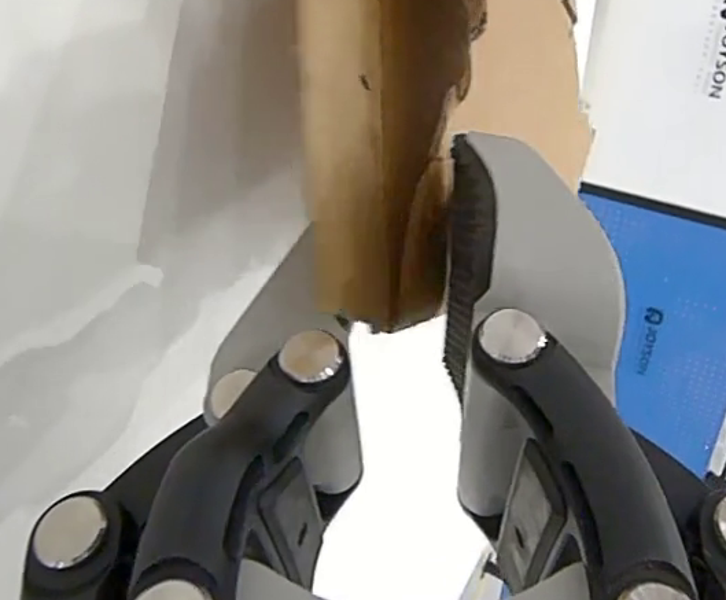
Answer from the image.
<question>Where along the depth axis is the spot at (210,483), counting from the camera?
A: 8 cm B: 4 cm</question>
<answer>A</answer>
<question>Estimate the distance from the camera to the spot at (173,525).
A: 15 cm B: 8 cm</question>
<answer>B</answer>
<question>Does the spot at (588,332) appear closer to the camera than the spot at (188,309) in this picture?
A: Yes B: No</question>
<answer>A</answer>
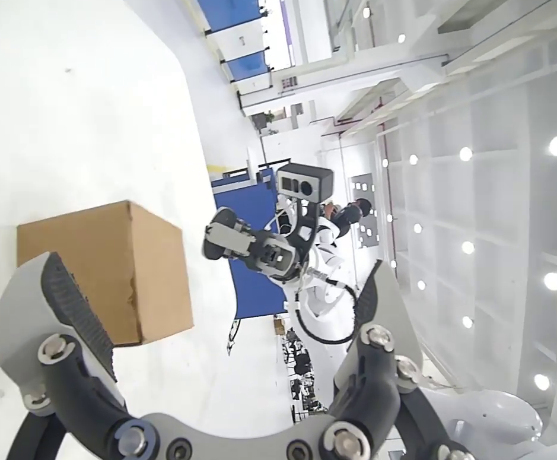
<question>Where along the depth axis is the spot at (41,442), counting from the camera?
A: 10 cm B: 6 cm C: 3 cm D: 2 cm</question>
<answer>B</answer>
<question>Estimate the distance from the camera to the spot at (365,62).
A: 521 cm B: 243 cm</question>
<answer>A</answer>
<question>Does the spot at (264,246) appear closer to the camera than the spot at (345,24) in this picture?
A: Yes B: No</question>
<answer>A</answer>
